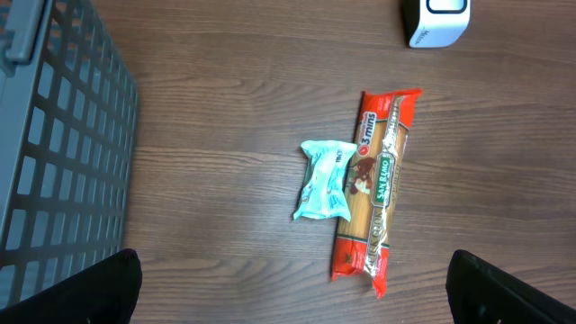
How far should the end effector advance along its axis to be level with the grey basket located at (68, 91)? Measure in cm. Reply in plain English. Ignoring sideways offset, the grey basket located at (68, 91) is ahead of the fingertips along the gripper's pointing direction by 18.4 cm.
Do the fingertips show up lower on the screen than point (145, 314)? No.
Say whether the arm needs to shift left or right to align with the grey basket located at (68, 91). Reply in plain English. The grey basket located at (68, 91) lies to the gripper's left.
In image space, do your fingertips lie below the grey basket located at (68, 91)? Yes.
